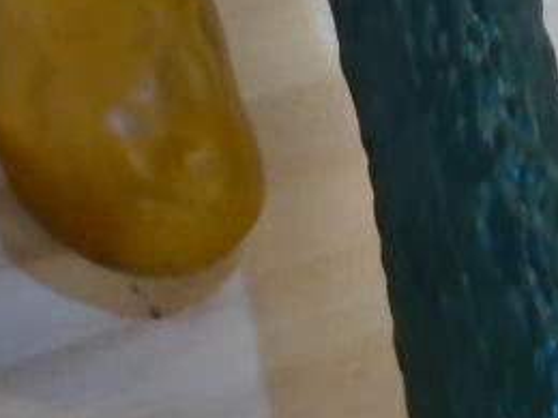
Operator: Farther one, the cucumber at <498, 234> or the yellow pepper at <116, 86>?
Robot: the yellow pepper
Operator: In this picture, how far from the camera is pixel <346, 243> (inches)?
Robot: about 12.8 inches
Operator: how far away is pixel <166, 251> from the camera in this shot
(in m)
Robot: about 0.292 meters
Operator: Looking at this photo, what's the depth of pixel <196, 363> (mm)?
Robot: about 313 millimeters
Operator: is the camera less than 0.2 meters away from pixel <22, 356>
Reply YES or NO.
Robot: NO
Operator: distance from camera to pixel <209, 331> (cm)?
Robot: about 31.6 centimeters
